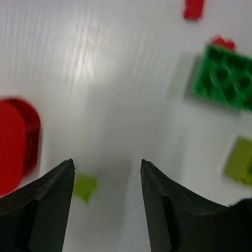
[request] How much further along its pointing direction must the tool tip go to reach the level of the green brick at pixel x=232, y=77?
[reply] 1.5 inches along the approach axis.
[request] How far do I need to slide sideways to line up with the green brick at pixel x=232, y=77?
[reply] Maybe 3.2 inches to the right.
